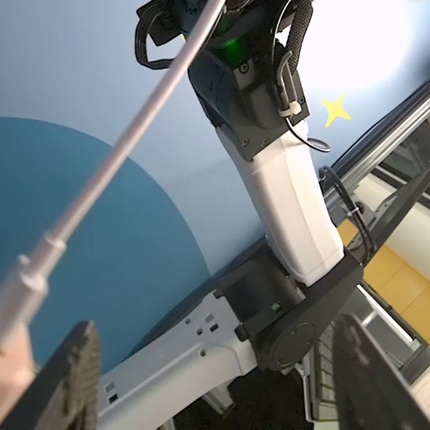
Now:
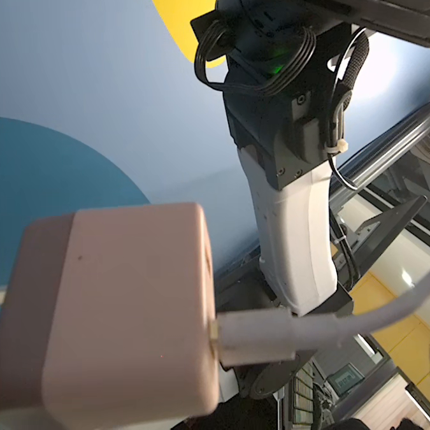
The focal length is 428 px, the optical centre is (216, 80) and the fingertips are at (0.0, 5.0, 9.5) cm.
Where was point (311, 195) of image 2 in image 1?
[288, 163]
